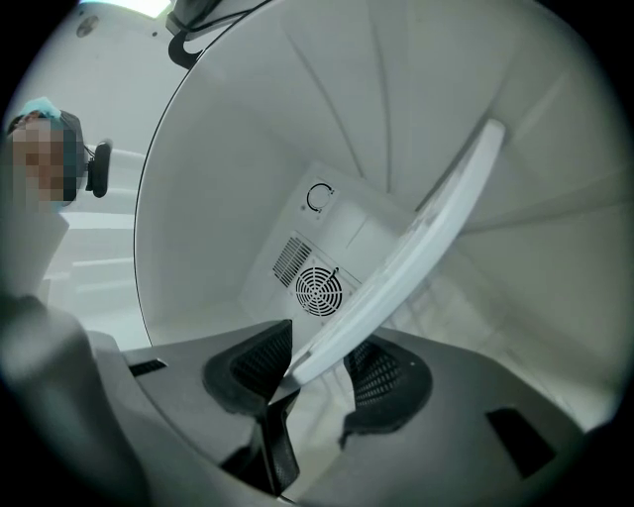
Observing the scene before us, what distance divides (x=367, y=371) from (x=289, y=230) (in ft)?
0.73

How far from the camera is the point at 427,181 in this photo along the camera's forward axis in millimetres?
88

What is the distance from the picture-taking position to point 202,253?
180 millimetres

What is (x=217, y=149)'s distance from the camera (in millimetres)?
118

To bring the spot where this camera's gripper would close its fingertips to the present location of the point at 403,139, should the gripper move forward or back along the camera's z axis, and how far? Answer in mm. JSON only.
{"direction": "back", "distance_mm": 41}

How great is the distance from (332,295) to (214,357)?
18.3 cm

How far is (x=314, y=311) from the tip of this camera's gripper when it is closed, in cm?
13.6

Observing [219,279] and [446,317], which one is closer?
[446,317]

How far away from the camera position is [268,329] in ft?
0.29

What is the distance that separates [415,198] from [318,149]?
122 millimetres

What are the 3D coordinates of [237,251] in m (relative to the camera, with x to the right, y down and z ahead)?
(-0.134, 0.001, 0.231)

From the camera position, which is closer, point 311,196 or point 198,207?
point 198,207

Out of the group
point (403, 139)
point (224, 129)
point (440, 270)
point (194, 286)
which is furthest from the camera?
point (194, 286)

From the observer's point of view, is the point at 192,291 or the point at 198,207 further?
the point at 192,291

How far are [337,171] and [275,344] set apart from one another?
0.716ft

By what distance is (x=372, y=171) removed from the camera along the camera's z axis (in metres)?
0.13

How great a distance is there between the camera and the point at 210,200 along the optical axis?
0.15m

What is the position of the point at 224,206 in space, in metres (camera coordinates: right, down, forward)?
(-0.118, -0.056, 0.167)

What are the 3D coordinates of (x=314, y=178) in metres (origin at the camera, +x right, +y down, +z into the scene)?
(-0.005, -0.116, 0.226)

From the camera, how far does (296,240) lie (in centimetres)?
24.8

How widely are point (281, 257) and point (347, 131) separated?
0.712 ft

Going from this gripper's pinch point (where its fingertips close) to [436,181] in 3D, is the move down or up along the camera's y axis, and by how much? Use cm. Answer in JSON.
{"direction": "up", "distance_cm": 10.0}

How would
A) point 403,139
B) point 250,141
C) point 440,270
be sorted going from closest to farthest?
point 403,139
point 250,141
point 440,270

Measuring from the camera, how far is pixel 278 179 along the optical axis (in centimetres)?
20.4

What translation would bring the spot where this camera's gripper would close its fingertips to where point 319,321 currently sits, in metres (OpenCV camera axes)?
(0.010, 0.064, 0.126)

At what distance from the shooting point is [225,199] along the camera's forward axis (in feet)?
0.53

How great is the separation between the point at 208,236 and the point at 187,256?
4.1cm
